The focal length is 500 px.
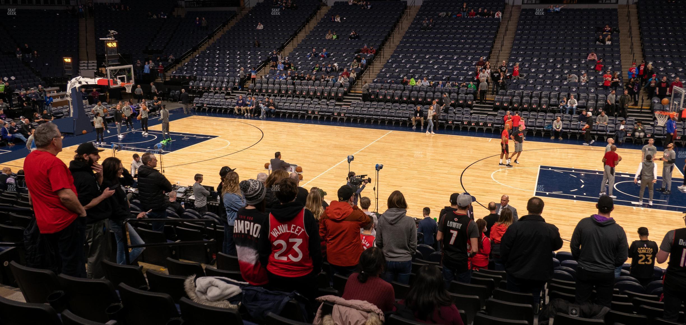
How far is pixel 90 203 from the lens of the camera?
5285 mm

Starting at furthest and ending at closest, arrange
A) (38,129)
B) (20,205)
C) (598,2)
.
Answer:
(598,2)
(20,205)
(38,129)

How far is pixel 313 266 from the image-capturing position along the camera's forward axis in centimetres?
443

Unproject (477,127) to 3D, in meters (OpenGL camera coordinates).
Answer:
(6.72, 1.74, -25.11)

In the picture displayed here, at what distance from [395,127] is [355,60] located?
769 centimetres

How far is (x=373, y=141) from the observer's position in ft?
73.6

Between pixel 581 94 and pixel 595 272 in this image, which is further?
pixel 581 94

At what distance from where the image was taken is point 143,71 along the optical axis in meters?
36.2

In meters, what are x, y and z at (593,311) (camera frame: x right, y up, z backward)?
(2.52, -1.49, -5.05)

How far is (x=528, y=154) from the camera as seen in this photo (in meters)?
20.2

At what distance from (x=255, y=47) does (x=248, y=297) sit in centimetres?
3389

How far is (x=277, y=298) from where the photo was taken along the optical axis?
4.12 m

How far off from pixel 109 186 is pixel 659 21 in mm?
32669

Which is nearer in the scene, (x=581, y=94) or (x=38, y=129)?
(x=38, y=129)

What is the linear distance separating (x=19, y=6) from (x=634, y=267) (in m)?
45.1

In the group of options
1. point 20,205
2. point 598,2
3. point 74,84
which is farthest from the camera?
point 598,2

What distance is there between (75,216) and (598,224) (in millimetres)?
5523

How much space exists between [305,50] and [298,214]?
3135 centimetres

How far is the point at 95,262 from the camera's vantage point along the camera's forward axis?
5.71m

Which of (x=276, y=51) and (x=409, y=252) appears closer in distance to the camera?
(x=409, y=252)

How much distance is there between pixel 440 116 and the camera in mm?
25609

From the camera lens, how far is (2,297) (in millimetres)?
3744

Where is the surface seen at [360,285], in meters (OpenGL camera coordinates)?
(0.15, -1.02, -4.18)
